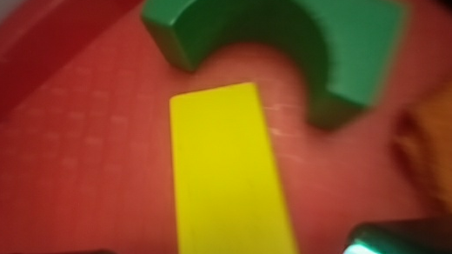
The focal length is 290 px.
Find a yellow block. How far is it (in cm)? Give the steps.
Pixel: (229, 190)
Opposite edges: (175, 200), (280, 182)
Span in the image = sqrt((280 - 175)**2 + (200 - 182)**2) = 107 px
Physical span ~ 2.8 cm
Depth = focal length * physical span / span in the image = 290 * 2.8 / 107 = 7.6 cm
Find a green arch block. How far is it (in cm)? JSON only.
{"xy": [280, 22], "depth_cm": 7.9}
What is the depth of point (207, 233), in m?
0.074
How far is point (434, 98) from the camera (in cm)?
7.9
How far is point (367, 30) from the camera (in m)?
0.065
